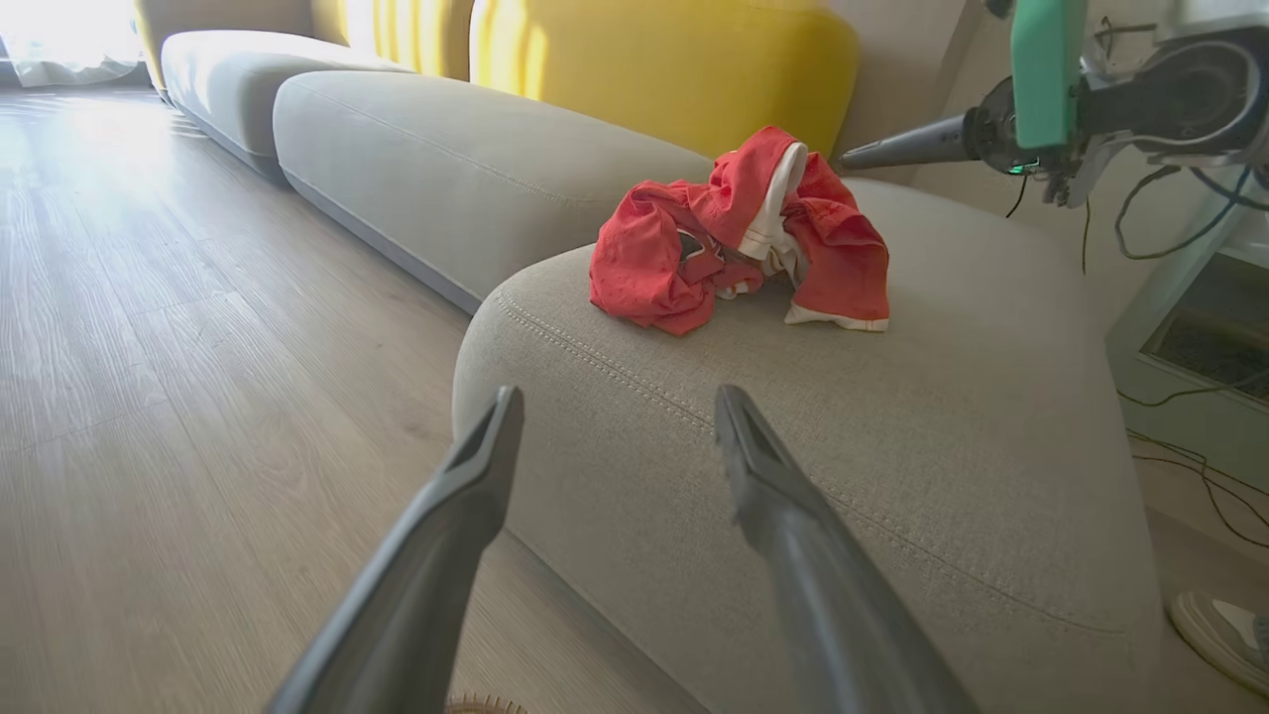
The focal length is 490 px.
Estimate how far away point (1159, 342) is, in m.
1.075
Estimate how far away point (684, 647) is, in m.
0.376
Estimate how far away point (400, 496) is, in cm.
64.1
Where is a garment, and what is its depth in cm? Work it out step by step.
Location: (694, 236)
Opposite edges: (600, 233), (874, 228)
Size in the image = sqrt((874 - 600)^2 + (233 - 228)^2) = 274 px
Physical size: about 21.8 cm
Depth = focal length * physical size / size in the image = 490 * 21.8 / 274 = 39.0 cm
